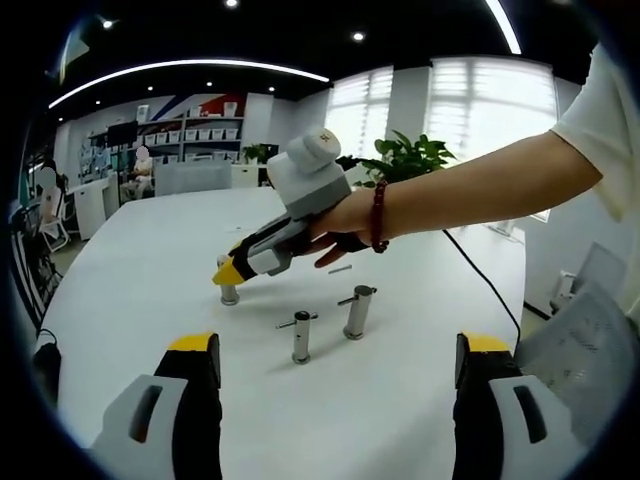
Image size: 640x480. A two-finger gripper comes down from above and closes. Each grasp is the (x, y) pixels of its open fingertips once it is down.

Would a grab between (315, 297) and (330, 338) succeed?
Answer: No

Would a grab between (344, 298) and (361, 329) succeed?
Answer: Yes

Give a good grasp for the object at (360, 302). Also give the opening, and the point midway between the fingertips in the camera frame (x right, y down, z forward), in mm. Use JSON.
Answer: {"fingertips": [[343, 295], [364, 333]], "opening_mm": 64, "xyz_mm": [21, 74, 222]}

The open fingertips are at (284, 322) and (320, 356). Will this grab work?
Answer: Yes

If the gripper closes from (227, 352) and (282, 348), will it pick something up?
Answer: No

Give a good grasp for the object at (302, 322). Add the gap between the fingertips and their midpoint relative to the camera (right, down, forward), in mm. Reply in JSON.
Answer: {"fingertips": [[273, 364], [319, 317]], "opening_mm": 75, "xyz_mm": [-32, 87, 180]}

